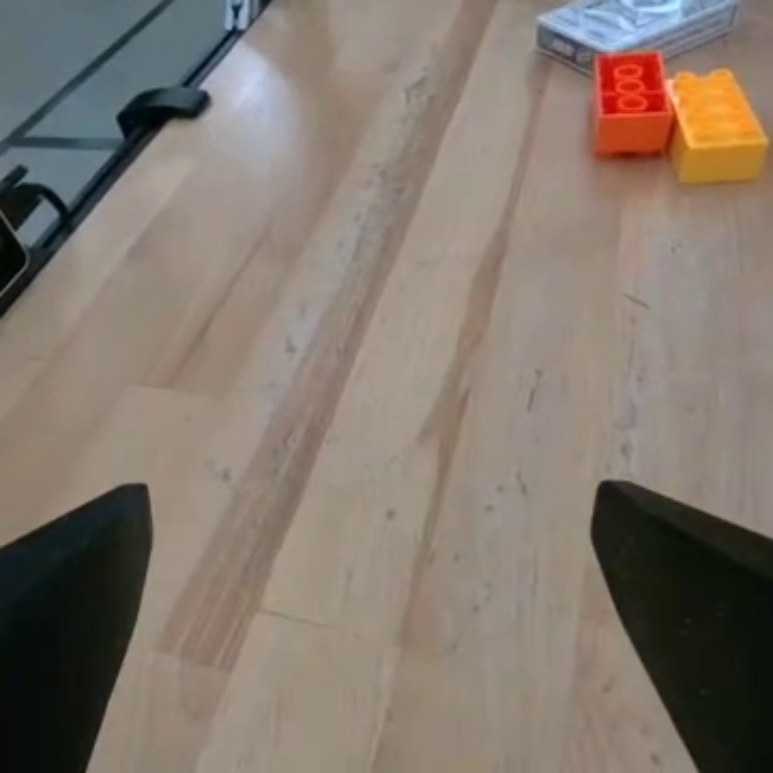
For the slowest grab of the orange brick seen at (632, 110), should the gripper parked at the left or right edge of the picture be used? Answer in JSON.
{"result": "left"}
Would pushing the orange brick seen at (632, 110) toward the gripper mean moving it leftward in the camera's view? Answer in JSON.
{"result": "yes"}
